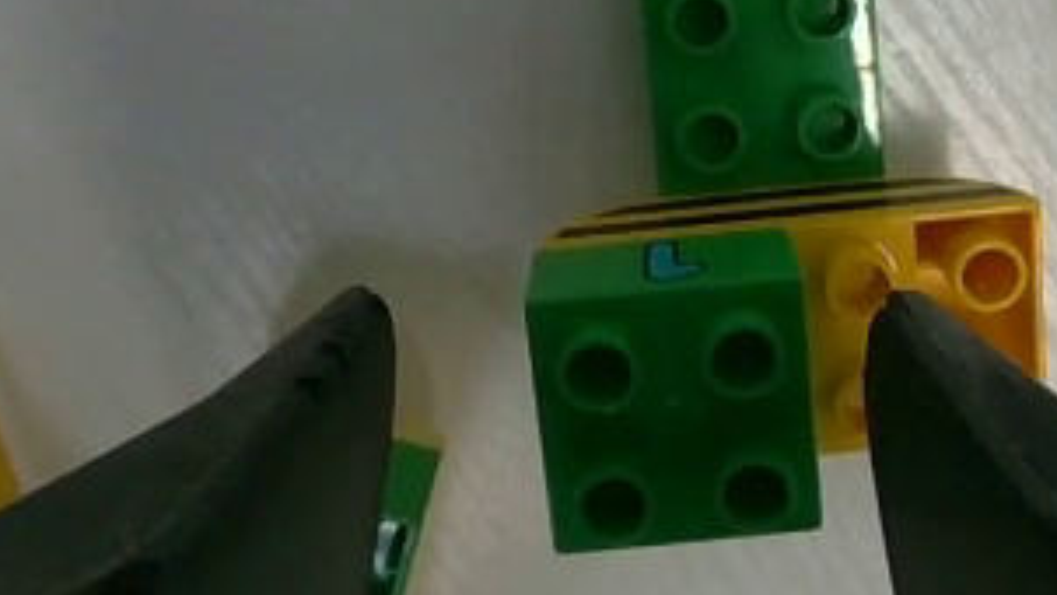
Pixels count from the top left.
**Is the green brick at 666,344 more than 0.01 m wide, edge to edge?**
yes

**what is distance between the green lego at 757,36 and the green brick at 666,344**
0.048 m

**Which is more close to camera, the green lego at 757,36 or the green brick at 666,344?**
the green brick

